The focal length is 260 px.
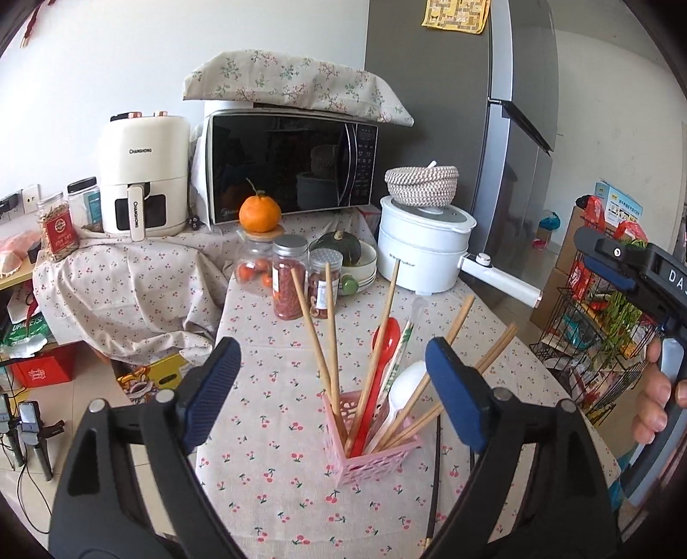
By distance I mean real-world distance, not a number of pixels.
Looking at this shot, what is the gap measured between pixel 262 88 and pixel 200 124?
9.00 inches

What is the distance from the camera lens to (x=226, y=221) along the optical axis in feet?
1.800

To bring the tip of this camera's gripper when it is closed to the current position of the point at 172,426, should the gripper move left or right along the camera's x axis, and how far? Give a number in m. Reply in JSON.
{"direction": "left", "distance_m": 0.047}

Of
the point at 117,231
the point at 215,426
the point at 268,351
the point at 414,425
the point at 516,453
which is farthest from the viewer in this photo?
the point at 117,231

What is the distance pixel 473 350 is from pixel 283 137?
1.944 feet

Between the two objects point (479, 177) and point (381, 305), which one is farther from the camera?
point (479, 177)

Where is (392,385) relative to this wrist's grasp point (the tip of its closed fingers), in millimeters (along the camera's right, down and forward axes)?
(59, 77, 106)

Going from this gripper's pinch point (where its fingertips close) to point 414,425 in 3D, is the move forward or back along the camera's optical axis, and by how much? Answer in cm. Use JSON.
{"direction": "forward", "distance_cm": 6.3}

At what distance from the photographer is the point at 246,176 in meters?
0.529

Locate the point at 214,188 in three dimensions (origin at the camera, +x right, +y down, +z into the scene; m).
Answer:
(-0.248, -0.171, 0.499)

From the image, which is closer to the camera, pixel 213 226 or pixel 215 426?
pixel 215 426

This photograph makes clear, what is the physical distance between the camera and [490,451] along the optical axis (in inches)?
1.87

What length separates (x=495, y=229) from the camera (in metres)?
0.653

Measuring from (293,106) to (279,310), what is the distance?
0.437 m

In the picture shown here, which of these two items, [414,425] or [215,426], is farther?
[215,426]

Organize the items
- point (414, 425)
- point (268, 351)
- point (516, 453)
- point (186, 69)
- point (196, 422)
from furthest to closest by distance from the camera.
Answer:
point (186, 69) → point (268, 351) → point (414, 425) → point (196, 422) → point (516, 453)

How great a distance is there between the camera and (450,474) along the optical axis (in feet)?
0.741

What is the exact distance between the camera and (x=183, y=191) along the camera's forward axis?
1.777 ft

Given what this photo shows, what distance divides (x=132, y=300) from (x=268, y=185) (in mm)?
414

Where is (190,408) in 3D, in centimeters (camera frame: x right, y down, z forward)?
(-4.3, 4.2, 6.4)

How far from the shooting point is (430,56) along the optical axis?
591 millimetres

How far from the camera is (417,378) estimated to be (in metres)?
0.223

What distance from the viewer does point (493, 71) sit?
1.503 ft

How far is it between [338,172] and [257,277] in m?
0.337

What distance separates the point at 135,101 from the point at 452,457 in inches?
42.79

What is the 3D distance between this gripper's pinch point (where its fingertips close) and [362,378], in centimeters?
27.6

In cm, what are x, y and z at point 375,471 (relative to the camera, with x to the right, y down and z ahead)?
(4.5, 20.9, 21.3)
